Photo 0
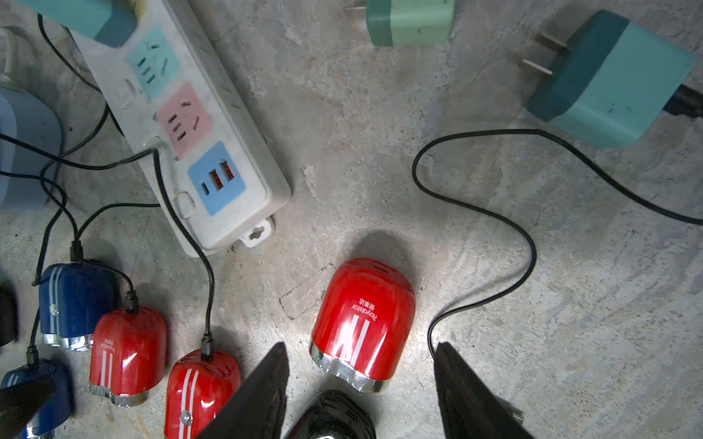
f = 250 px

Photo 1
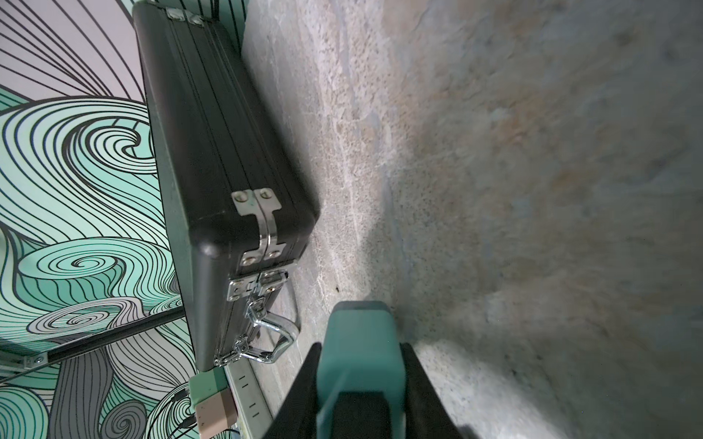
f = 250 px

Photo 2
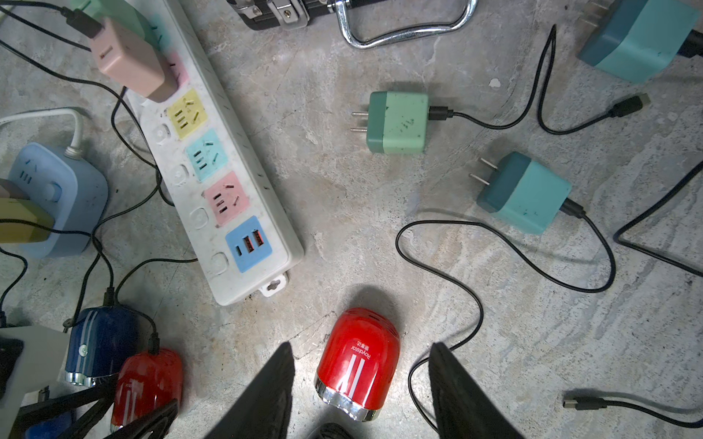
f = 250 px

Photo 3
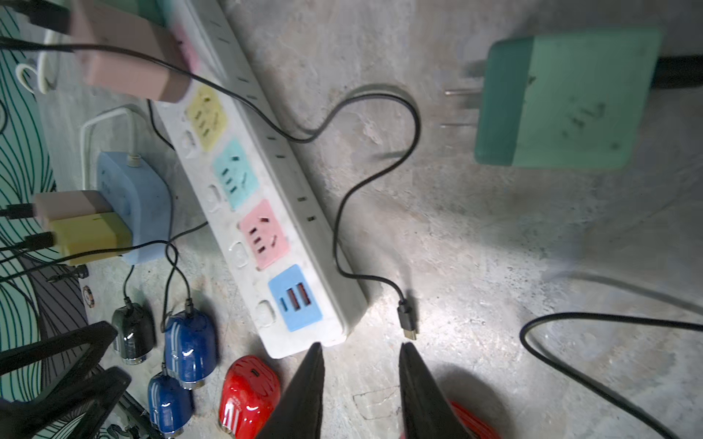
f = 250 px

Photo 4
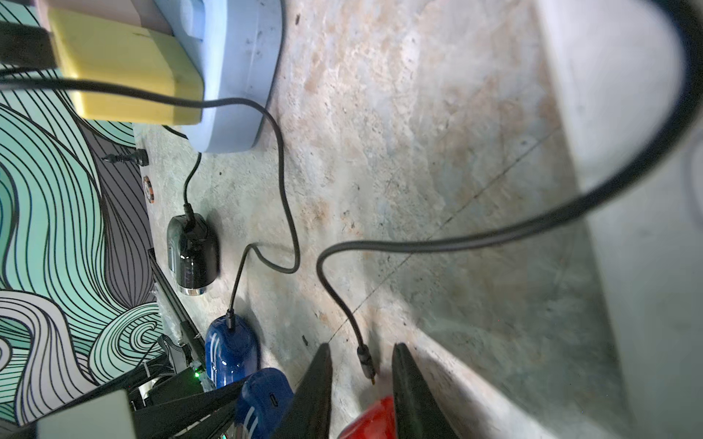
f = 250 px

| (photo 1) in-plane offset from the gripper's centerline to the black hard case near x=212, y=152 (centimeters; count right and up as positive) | [-8, +6] |
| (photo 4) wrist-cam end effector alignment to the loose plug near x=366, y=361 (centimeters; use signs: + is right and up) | [+0, -3] |
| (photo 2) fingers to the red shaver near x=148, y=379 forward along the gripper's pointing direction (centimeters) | 7 |
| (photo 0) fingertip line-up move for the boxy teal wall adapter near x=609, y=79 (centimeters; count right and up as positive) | [+11, +9] |
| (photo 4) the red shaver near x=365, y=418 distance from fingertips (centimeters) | 3 |
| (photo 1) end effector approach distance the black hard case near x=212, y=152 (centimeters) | 7 |
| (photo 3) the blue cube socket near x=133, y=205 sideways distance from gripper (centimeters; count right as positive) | -22 |
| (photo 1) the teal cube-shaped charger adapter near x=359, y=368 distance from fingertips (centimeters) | 3 |
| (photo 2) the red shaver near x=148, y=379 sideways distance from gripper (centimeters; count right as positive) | -19 |
